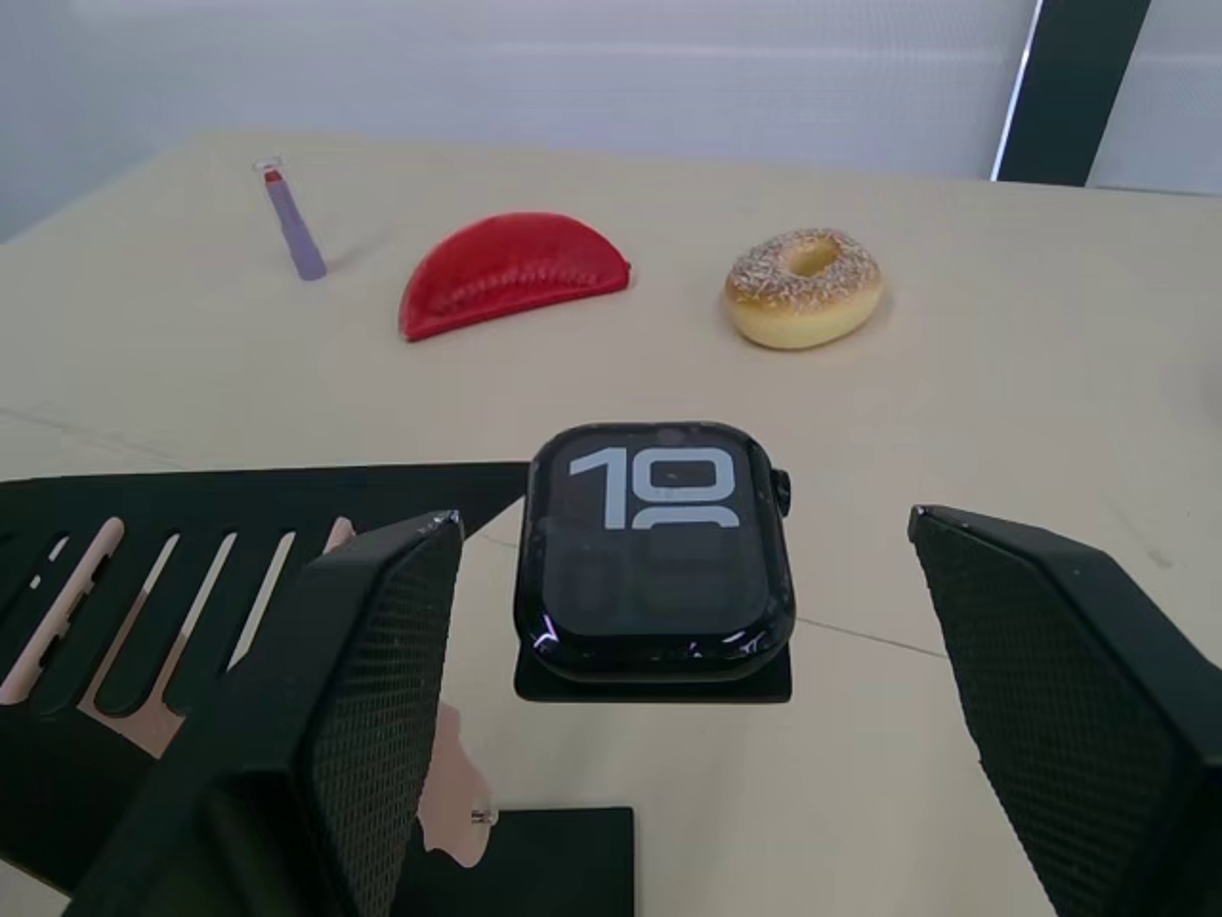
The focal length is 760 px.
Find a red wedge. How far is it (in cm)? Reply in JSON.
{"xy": [506, 268], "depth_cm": 46.0}
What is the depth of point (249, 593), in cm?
10.7
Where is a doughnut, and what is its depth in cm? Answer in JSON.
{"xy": [802, 287], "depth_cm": 40.1}
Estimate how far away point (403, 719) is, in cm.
8.2
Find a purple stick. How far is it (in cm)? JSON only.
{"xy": [293, 218], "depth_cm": 49.9}
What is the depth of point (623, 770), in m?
0.260
